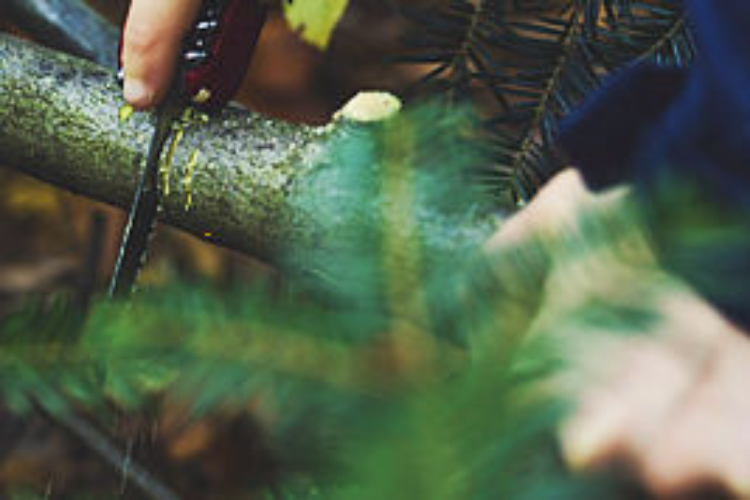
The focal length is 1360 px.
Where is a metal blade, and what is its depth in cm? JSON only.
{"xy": [144, 206], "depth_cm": 40.8}
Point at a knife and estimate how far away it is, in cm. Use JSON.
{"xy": [200, 57], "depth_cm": 40.2}
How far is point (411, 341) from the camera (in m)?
0.250
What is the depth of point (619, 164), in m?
0.334
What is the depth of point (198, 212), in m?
0.410
